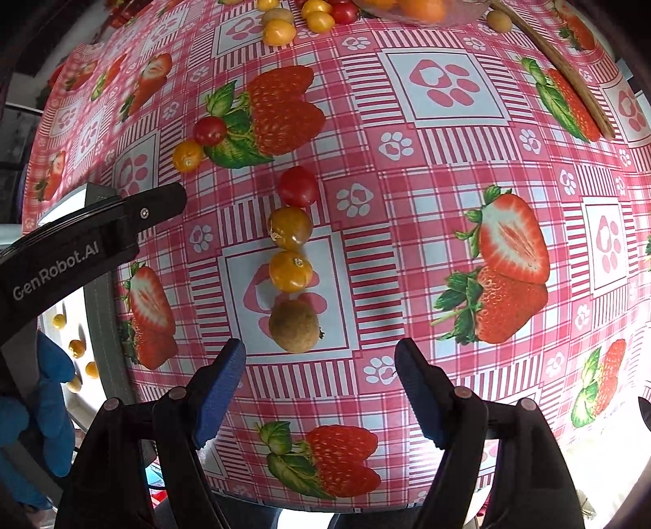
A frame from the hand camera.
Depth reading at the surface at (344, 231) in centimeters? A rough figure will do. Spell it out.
thirteen centimetres

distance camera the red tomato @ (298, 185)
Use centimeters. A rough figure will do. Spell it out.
twelve centimetres

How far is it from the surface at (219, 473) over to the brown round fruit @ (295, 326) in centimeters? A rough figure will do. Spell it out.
eighteen centimetres

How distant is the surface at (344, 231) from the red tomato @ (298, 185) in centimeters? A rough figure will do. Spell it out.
three centimetres

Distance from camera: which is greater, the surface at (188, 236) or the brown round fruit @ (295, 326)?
the surface at (188, 236)

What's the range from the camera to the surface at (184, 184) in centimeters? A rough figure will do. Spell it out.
fifteen centimetres

